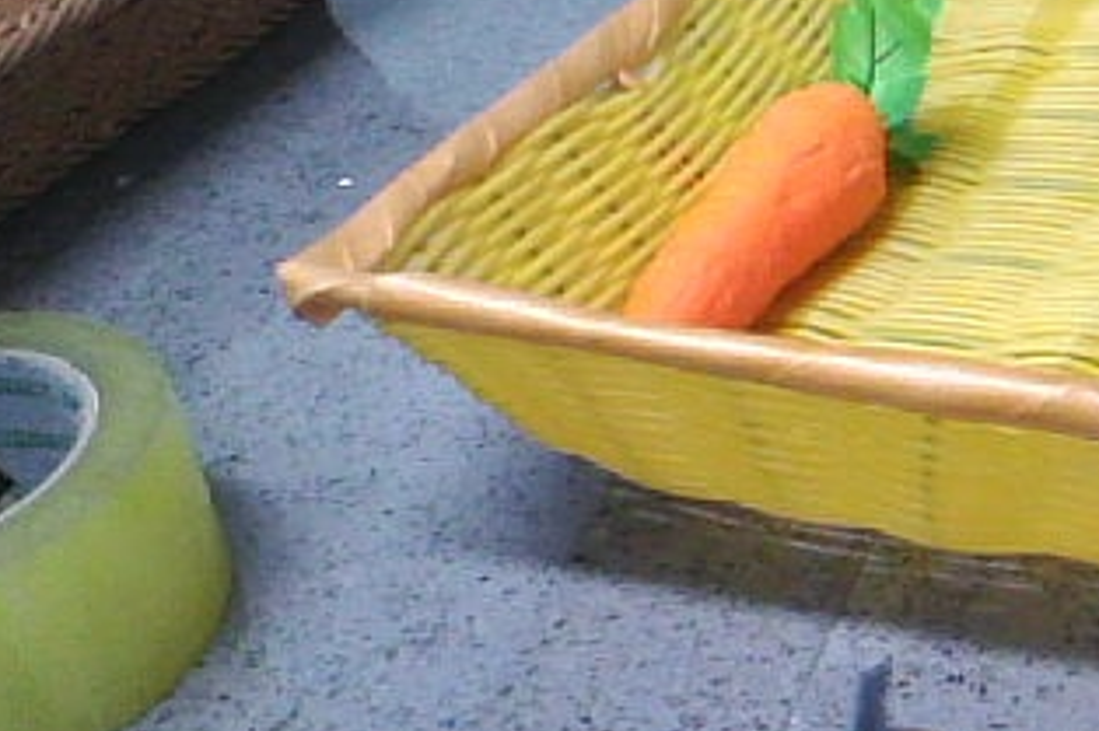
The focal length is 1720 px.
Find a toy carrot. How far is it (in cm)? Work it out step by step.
Location: (799, 183)
Edge pixels: (758, 121), (879, 205)
Span in pixels = sqrt((879 - 758)**2 + (205 - 121)**2) = 147 px
True span ~ 3.9 cm
Distance = focal length * true span / span in pixels = 1720 * 3.9 / 147 = 45.6 cm
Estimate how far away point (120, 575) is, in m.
0.345
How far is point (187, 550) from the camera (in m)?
0.366
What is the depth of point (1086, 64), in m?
0.561
